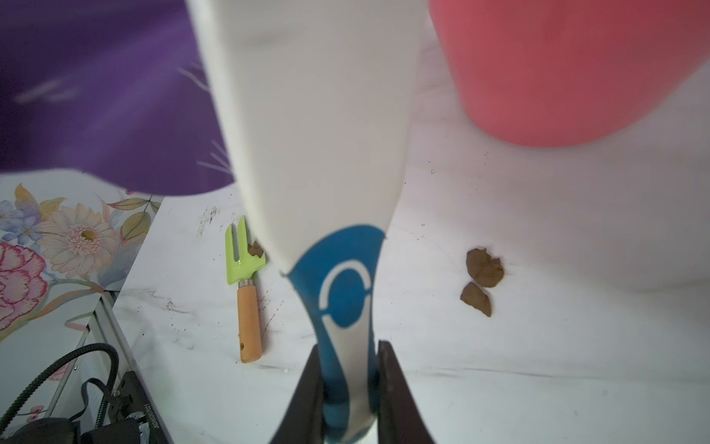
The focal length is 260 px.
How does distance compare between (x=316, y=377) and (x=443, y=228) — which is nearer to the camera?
(x=316, y=377)

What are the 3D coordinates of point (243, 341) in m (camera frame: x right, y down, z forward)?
(-0.125, 0.124, 0.288)

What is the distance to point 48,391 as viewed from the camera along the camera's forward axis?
1.692 ft

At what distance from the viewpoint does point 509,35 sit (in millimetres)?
133

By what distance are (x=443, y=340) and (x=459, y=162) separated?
6.01 inches

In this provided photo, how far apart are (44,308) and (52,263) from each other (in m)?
0.086

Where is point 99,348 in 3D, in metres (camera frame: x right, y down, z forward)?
(-0.392, 0.181, 0.387)

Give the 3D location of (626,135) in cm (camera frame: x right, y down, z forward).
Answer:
(20.5, -6.1, 19.7)

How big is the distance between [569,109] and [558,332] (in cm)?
14.4

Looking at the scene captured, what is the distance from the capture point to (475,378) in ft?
0.679

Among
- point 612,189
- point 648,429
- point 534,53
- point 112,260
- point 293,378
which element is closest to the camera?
point 534,53

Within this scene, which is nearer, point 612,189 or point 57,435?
point 612,189

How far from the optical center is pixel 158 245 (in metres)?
0.469

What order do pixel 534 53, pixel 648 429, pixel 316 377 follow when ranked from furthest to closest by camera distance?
pixel 648 429, pixel 534 53, pixel 316 377

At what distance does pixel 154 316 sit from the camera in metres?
0.422

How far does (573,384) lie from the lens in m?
0.181

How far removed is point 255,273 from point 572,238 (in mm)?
332

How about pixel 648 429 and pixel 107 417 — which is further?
pixel 107 417

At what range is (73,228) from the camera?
1.516ft

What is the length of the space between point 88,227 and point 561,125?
72.7cm

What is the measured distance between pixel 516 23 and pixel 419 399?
25.0cm

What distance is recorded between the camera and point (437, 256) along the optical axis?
240 mm

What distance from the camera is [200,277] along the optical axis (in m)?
0.390
